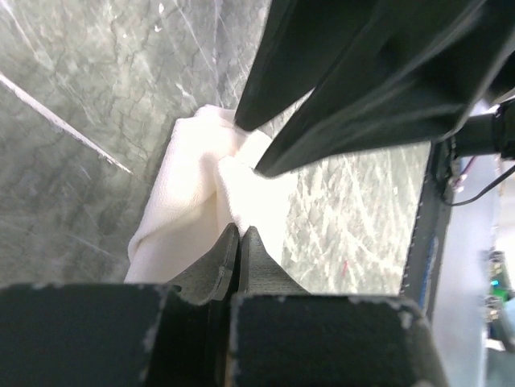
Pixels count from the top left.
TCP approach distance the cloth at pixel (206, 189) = 2.6 cm.
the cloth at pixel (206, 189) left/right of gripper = Left.
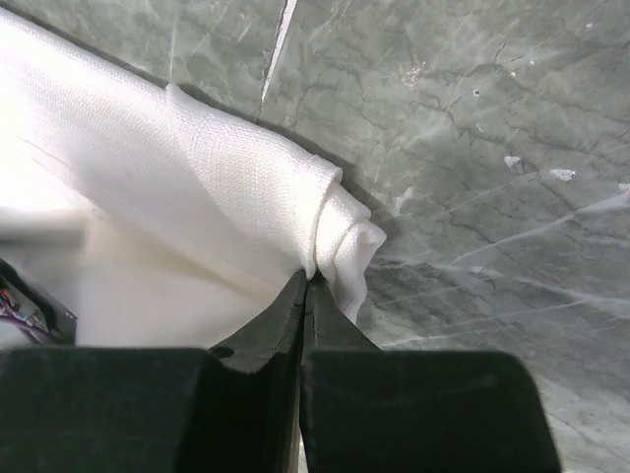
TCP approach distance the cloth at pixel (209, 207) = 1.9 cm.
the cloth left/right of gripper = Left.
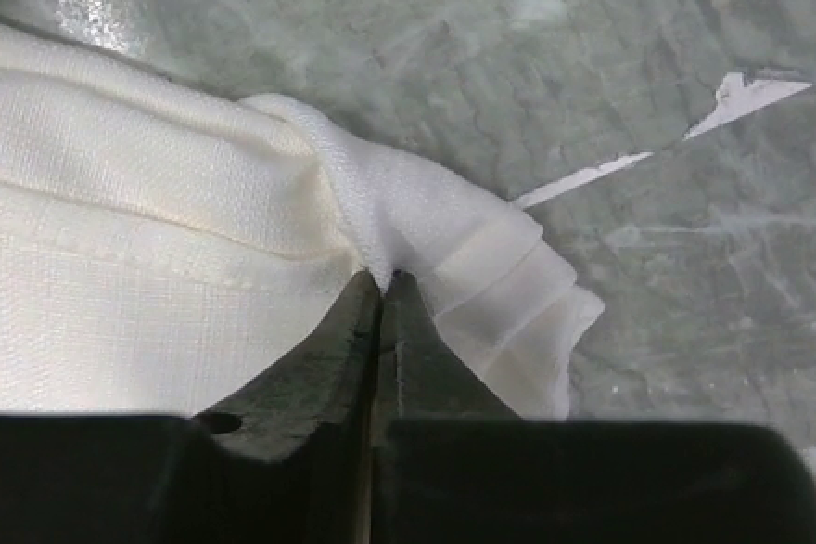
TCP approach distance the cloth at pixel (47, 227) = 0.8 cm.
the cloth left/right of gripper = Left.
